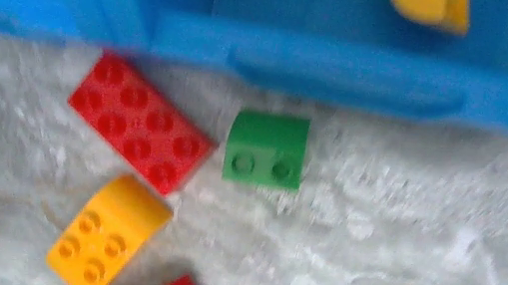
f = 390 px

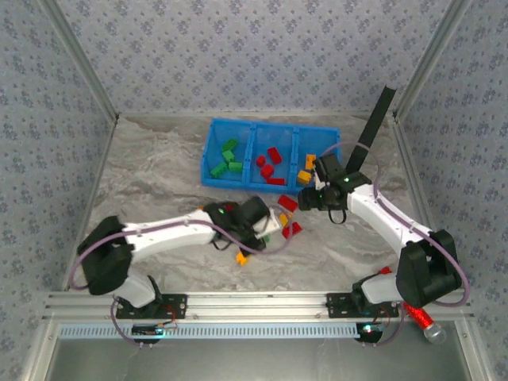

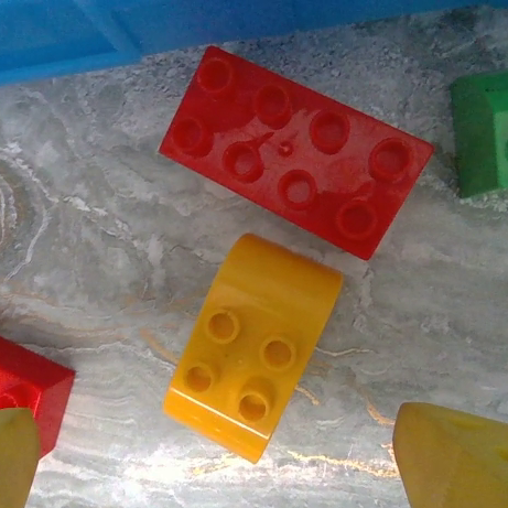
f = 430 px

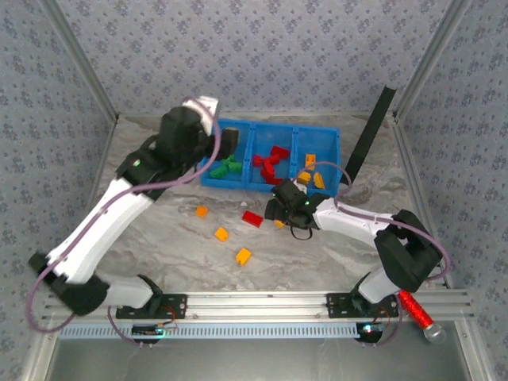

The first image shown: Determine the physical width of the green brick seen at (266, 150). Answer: 0.031 m
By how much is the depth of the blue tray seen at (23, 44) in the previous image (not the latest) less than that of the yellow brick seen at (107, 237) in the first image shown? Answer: 0.069 m
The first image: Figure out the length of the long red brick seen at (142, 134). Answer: 0.064 m
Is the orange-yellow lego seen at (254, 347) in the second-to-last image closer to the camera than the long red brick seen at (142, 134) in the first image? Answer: Yes
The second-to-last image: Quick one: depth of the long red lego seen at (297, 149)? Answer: 0.109 m
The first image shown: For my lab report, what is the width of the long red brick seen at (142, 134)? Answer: 0.032 m
